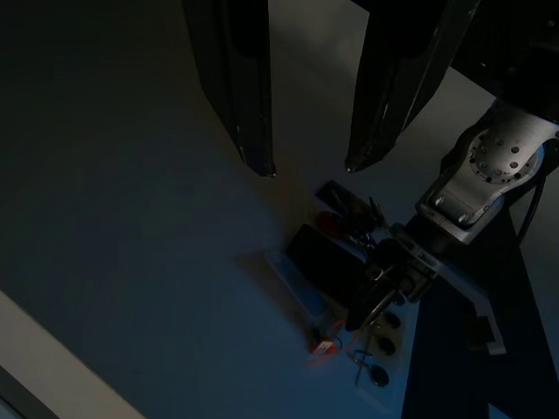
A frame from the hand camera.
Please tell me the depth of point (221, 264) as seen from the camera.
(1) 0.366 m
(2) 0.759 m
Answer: (1)
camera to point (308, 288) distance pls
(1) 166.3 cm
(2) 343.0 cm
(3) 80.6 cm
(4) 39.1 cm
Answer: (4)
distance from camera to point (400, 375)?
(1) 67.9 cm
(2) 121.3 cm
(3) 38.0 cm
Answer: (3)
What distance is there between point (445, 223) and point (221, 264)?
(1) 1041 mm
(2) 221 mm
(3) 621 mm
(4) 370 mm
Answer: (2)
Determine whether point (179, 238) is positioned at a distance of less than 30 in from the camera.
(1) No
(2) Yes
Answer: (2)
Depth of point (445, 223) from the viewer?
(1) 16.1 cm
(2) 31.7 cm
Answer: (2)
